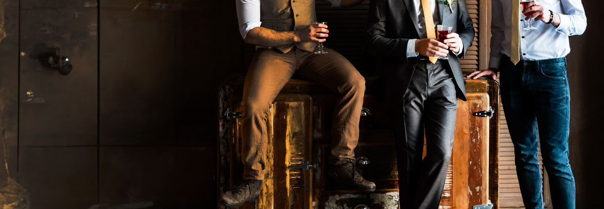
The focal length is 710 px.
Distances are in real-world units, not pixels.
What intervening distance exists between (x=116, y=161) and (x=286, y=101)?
1.36 meters

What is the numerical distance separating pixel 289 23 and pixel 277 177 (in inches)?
33.2

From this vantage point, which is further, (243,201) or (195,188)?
(195,188)

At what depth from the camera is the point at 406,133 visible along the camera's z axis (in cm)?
357

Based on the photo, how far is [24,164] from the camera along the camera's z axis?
4500 mm

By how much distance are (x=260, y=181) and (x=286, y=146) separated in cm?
25

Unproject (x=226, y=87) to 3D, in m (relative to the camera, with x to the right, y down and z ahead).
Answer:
(-0.41, -0.09, 3.85)

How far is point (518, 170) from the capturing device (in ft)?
12.8

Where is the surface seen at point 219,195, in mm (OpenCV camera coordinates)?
(-462, 506, 3946)

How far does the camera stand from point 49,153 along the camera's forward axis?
4498mm

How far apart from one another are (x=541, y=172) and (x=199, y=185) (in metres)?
2.14

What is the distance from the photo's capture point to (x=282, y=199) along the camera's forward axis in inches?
154

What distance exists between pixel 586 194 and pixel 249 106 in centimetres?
235

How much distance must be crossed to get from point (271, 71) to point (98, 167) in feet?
4.89

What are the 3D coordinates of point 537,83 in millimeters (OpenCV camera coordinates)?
(1186, -104, 3598)

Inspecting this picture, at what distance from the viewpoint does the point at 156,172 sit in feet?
14.9

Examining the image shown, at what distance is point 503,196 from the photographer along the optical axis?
4586mm

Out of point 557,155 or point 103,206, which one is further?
point 103,206

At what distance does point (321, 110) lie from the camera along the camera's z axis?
388 cm

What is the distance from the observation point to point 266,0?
385 centimetres
